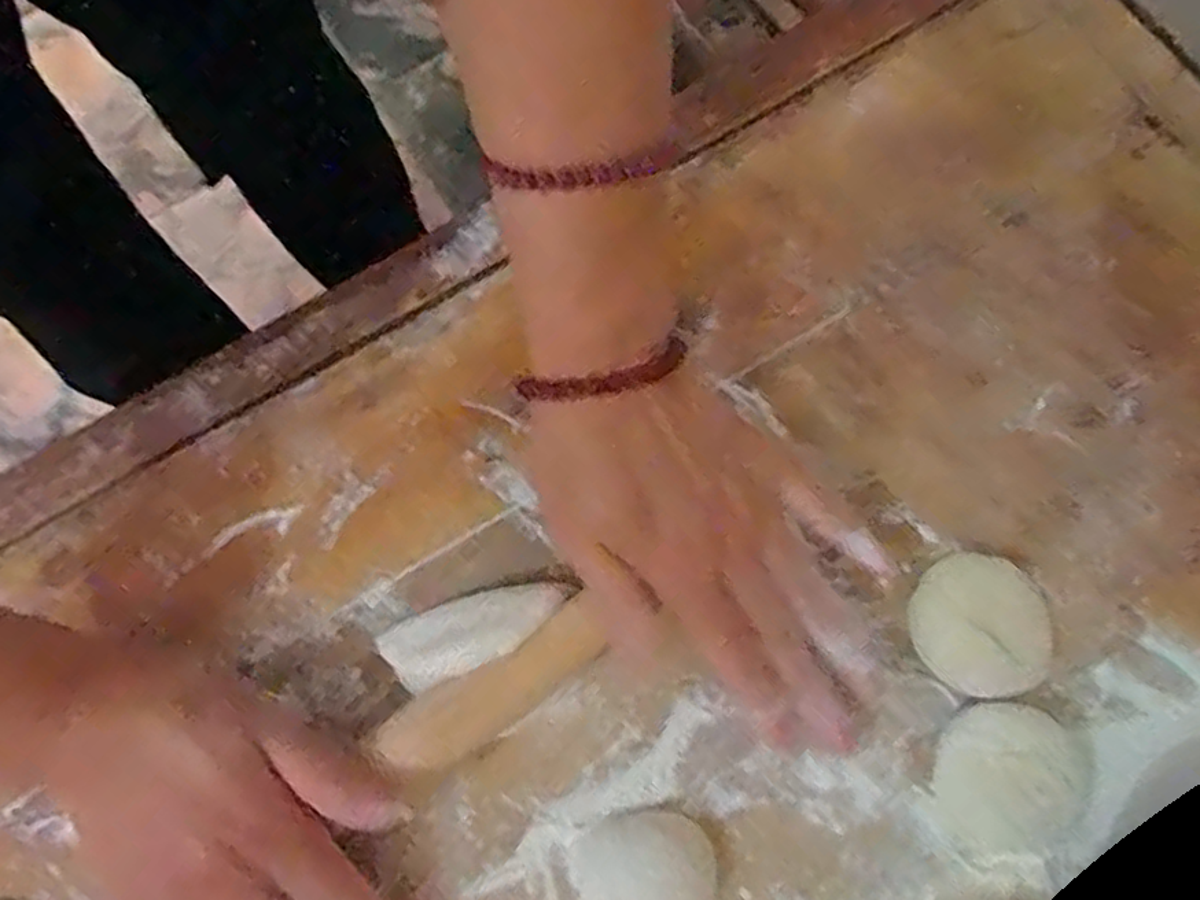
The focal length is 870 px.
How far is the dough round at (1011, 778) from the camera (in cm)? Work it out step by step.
Edge pixels: (930, 782), (1091, 782)
Physical span ≈ 6.2 cm
Apparent span = 1091 − 930 = 161 px
Distance = focal length × physical span / apparent span = 870 × 6.2 / 161 = 33.5 cm
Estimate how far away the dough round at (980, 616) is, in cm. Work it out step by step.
Edge pixels: (907, 625), (1052, 625)
Physical span ≈ 5.9 cm
Apparent span = 1052 − 907 = 145 px
Distance = focal length × physical span / apparent span = 870 × 5.9 / 145 = 35.4 cm
